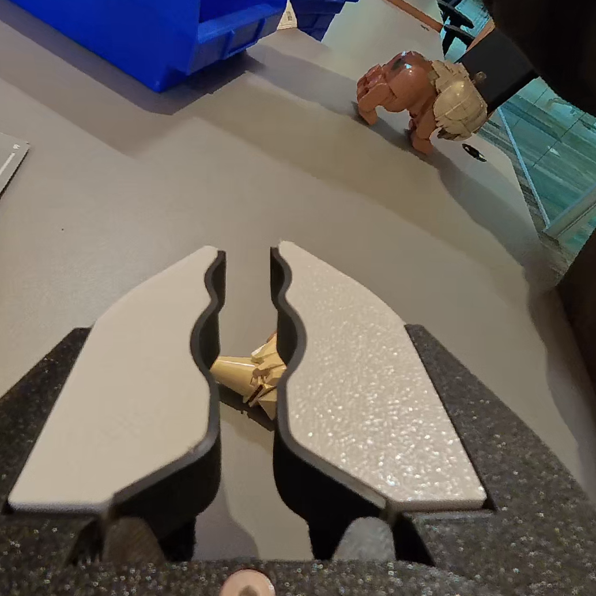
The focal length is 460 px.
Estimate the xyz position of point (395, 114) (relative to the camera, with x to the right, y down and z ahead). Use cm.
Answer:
(10.8, -21.5, 54.9)

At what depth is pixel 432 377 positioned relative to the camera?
0.086 m

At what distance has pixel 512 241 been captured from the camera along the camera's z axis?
1.500 ft

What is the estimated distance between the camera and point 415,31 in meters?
1.362

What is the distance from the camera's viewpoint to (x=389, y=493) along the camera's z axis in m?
0.067

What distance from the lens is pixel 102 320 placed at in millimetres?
93

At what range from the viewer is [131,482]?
6.4cm

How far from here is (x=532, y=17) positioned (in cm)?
36.8

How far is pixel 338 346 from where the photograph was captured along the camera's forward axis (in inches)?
3.61

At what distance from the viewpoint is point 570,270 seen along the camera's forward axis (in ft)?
1.361

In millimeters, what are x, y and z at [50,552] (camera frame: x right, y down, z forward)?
(-31, 32, 56)
